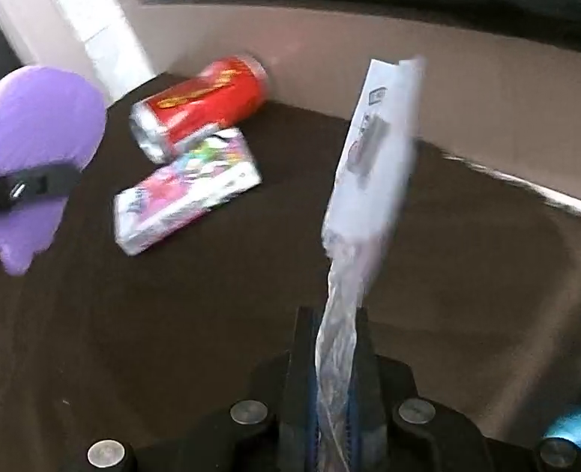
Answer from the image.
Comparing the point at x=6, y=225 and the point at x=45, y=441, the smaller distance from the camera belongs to the point at x=6, y=225.
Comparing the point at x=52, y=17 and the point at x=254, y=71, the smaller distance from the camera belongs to the point at x=254, y=71.
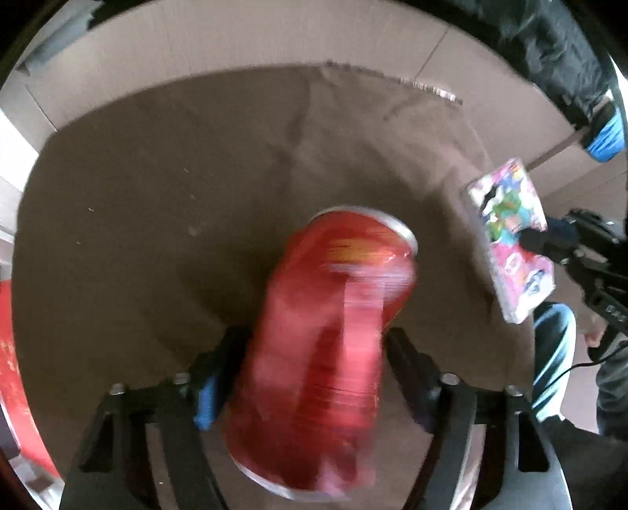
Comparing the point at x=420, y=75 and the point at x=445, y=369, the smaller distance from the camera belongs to the point at x=445, y=369.
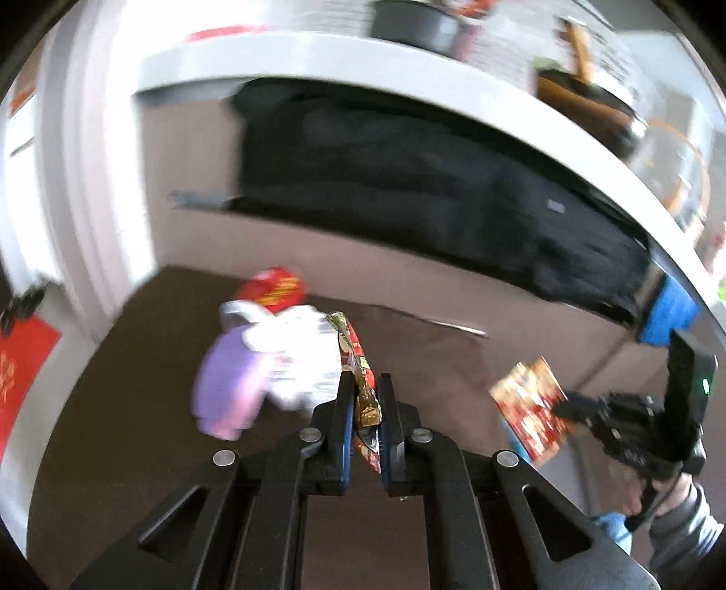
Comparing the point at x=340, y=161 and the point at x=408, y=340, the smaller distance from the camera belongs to the point at x=340, y=161.
